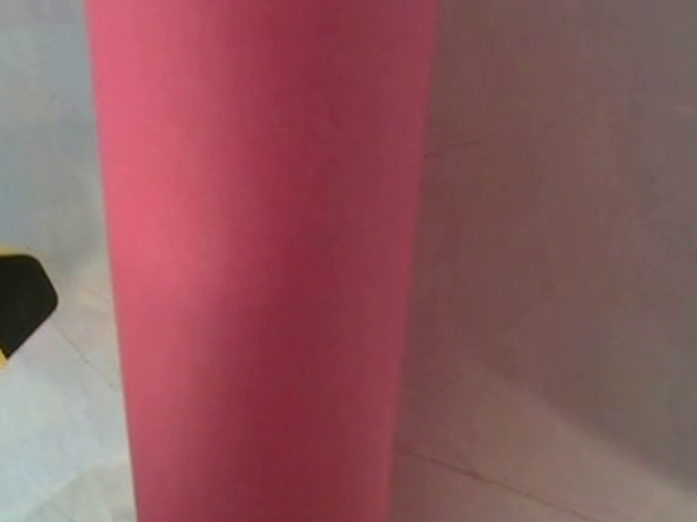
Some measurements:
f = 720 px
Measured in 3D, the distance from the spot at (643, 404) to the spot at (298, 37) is 81 mm.
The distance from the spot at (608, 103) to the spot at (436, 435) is 61 mm.
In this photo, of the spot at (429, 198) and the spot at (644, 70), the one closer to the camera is the spot at (644, 70).
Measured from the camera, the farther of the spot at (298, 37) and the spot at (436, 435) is the spot at (436, 435).
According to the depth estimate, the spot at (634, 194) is 96 mm from the camera.
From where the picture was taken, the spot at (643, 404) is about 102 mm away.
